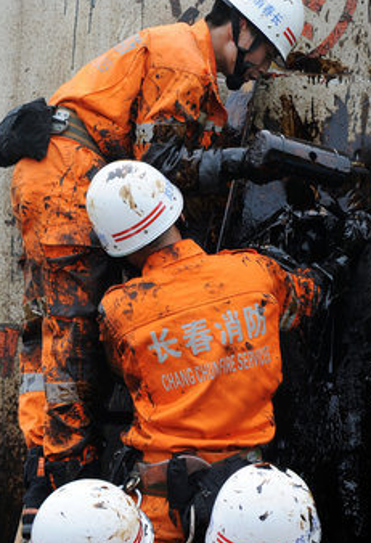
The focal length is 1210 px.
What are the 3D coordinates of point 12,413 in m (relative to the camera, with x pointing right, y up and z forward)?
(-0.62, -0.51, 4.34)

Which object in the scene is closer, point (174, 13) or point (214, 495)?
point (214, 495)

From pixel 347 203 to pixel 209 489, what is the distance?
1234mm

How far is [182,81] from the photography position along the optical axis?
3.96 meters

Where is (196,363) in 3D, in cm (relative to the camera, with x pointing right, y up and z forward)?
(3, -27, 352)

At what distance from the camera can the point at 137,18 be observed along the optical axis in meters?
4.42

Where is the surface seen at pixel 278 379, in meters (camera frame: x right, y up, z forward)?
(0.28, -0.32, 3.63)

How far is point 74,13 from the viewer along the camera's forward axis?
14.8 ft

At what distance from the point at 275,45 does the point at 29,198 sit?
974mm

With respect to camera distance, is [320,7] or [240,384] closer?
[240,384]

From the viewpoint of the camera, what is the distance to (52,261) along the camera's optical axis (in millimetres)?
3935

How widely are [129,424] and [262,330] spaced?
803mm

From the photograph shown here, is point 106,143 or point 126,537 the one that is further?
point 106,143

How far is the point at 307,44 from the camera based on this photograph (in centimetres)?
427

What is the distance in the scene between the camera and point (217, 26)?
4104 millimetres

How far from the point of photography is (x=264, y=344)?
3582mm

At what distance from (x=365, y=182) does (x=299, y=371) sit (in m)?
0.69

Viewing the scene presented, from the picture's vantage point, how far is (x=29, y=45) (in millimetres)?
4540

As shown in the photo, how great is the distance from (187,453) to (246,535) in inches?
23.0

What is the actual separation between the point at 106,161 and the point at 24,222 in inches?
13.5

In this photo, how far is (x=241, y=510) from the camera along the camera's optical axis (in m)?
3.00
